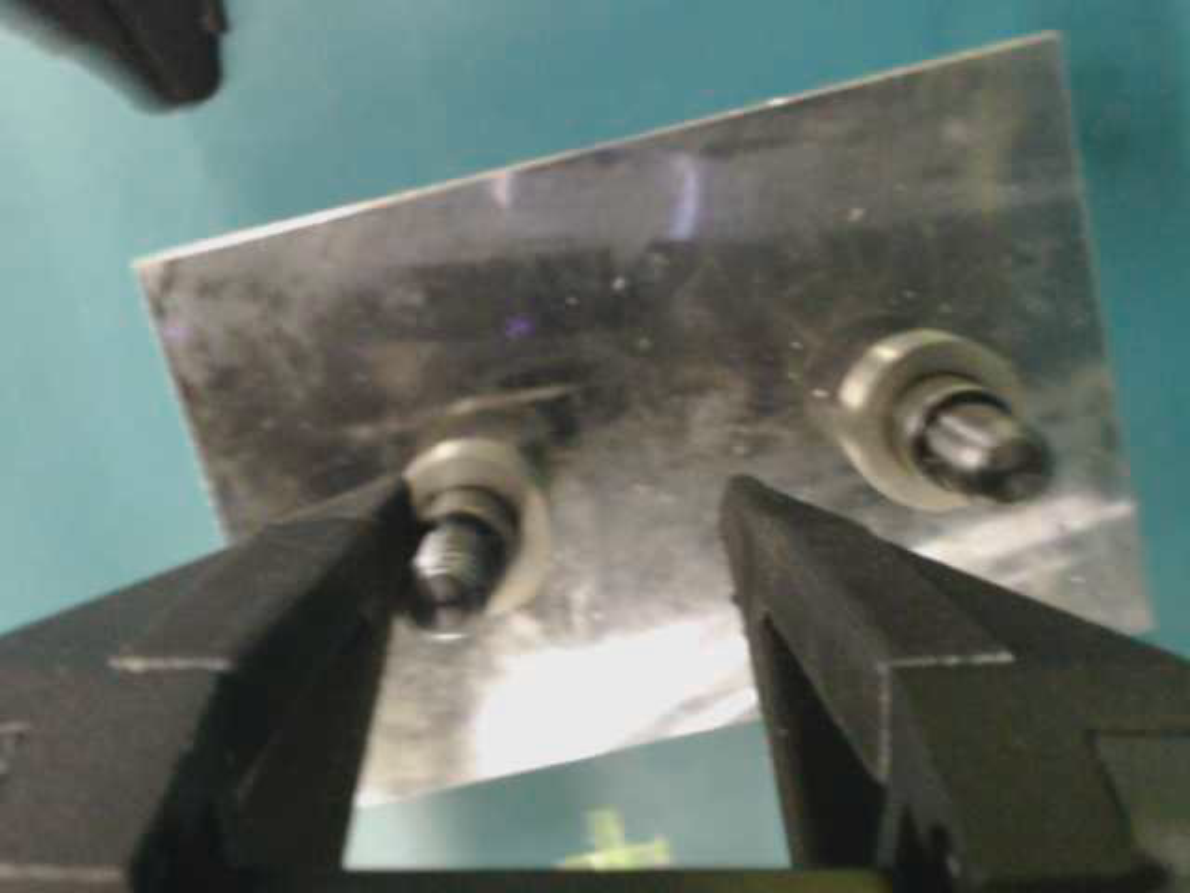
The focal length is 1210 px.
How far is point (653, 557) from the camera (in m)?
0.202
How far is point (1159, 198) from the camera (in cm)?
21.5
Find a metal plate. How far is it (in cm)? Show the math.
Location: (666, 274)
Edge pixels: (595, 148), (735, 719)
Span in pixels = √((735 - 595)² + (719 - 148)²) = 588 px
True span ≈ 9.9 cm
Distance from the camera = focal length · true span / span in pixels = 1210 · 9.9 / 588 = 20.4 cm
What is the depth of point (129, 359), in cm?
21.9
